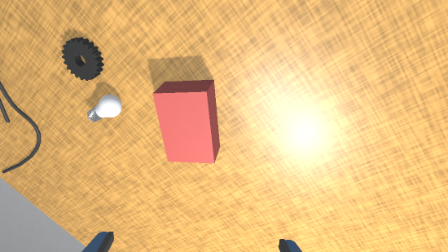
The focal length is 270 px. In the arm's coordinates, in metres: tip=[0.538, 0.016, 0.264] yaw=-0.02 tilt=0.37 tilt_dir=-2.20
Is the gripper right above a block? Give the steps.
Block: pixel (188, 121)
Spot straight below the gripper: (247, 76)
Error right in the picture ≈ -0.054 m
Error up in the picture ≈ -0.043 m
Picture right, in the arm's axes = (cos(yaw), sin(yaw)) = (cos(-0.02), sin(-0.02)) = (1.000, -0.020)
Picture up, in the arm's axes = (-sin(yaw), cos(yaw)) = (0.020, 1.000)
Move = error right × picture right + error up × picture up = -0.054 × (1.000, -0.020) + (-0.043) × (0.020, 1.000) = (-0.055, -0.042) m
New position = tip + move = (0.538, 0.016) + (-0.055, -0.042) = (0.483, -0.026) m
Distance to move = √((-0.055)² + (-0.042)²) = 0.069 m
Lined up (within 0.02 m)? 0.069 ≥ 0.02, so no
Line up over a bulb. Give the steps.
Bulb: pixel (105, 108)
Spot straight below the gripper: (247, 76)
Error right in the picture ≈ -0.162 m
Error up in the picture ≈ -0.049 m
Picture right, in the arm's axes = (cos(yaw), sin(yaw)) = (cos(-0.02), sin(-0.02)) = (1.000, -0.020)
Picture up, in the arm's axes = (-sin(yaw), cos(yaw)) = (0.020, 1.000)
Move = error right × picture right + error up × picture up = -0.162 × (1.000, -0.020) + (-0.049) × (0.020, 1.000) = (-0.163, -0.046) m
New position = tip + move = (0.538, 0.016) + (-0.163, -0.046) = (0.375, -0.030) m
Distance to move = √((-0.163)² + (-0.046)²) = 0.169 m
Lined up before the move (within 0.02 m)? 0.169 ≥ 0.02, so no
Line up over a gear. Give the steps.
Gear: pixel (76, 62)
Spot straight below the gripper: (247, 76)
Error right in the picture ≈ -0.201 m
Error up in the picture ≈ -0.003 m
Picture right, in the arm's axes = (cos(yaw), sin(yaw)) = (cos(-0.02), sin(-0.02)) = (1.000, -0.020)
Picture up, in the arm's axes = (-sin(yaw), cos(yaw)) = (0.020, 1.000)
Move = error right × picture right + error up × picture up = -0.201 × (1.000, -0.020) + (-0.003) × (0.020, 1.000) = (-0.201, 0.001) m
New position = tip + move = (0.538, 0.016) + (-0.201, 0.001) = (0.337, 0.017) m
Distance to move = √((-0.201)² + 0.001²) = 0.201 m
Lined up before the move (within 0.02 m)? 0.201 ≥ 0.02, so no
